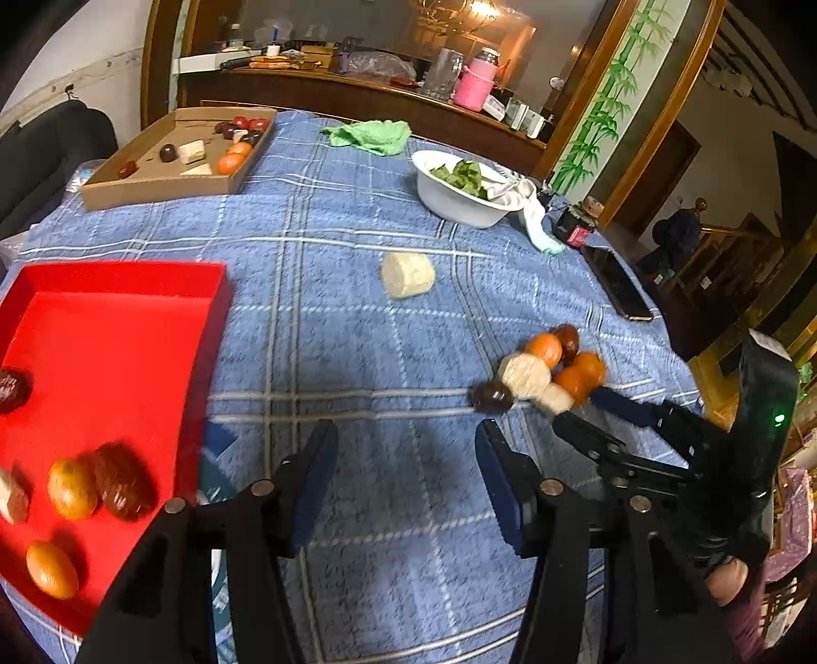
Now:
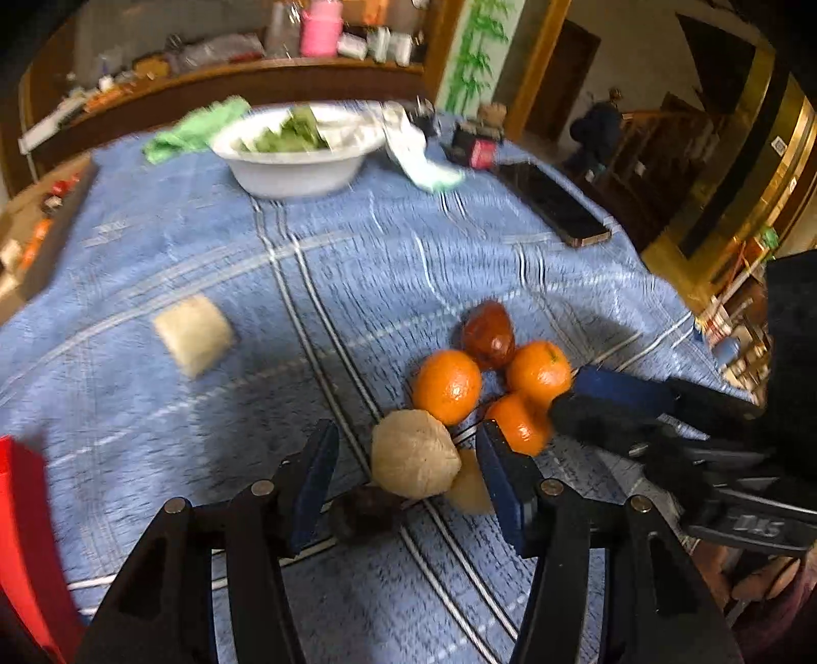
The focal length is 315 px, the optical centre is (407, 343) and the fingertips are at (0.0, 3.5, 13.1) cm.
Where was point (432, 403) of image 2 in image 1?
[537, 354]
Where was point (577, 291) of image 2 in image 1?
[619, 343]
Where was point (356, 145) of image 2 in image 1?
[504, 202]
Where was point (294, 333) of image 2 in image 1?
[460, 300]
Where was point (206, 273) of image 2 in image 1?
[407, 242]
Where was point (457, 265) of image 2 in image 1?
[552, 300]
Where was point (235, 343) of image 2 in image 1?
[424, 291]
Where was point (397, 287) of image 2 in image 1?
[516, 300]
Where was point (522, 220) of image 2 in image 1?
[594, 290]
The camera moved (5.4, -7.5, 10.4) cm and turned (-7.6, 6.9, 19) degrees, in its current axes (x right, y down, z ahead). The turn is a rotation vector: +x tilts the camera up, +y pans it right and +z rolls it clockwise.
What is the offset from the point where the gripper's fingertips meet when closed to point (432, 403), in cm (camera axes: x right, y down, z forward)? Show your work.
In image 1: (537, 354)
Lens distortion: small
Corrected for the turn = (537, 354) rotated by (7.6, -6.9, -19) degrees = (486, 277)
Disparity in y = 277 - 403 = -126 px
Pixels from centre = 277 - 343 = -66 px
Depth = (focal length * move down - pixels from centre * move ahead) / disparity = (315 * (-7.5) - (-66) * 10.4) / (-126) = (-2362.5 - (-686.4)) / (-126) = -1676.1 / (-126) = 13.3 cm
Right of the camera = (x - centre x) * depth / focal length = (432 - 407) * 13.3 / 315 = 1.1 cm
Down from the camera = (y - centre y) * depth / focal length = (403 - 343) * 13.3 / 315 = 2.5 cm
Offset = (right, down, depth) - fingertips = (1.1, 2.5, 13.3) - (0.0, 3.5, 13.1) = (1.1, -1.0, 0.2) cm
Between the fingers? yes
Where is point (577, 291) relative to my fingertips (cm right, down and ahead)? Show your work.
In image 1: (619, 343)
Lens distortion: too large to triangulate
Estimated depth: about 22.1 cm
Right of the camera: about 13.5 cm
Down from the camera: about -4.1 cm
Offset = (right, down, depth) - fingertips = (13.5, -4.1, 22.1) - (0.0, 3.5, 13.1) = (13.5, -7.6, 9.0) cm
Between the fingers? no
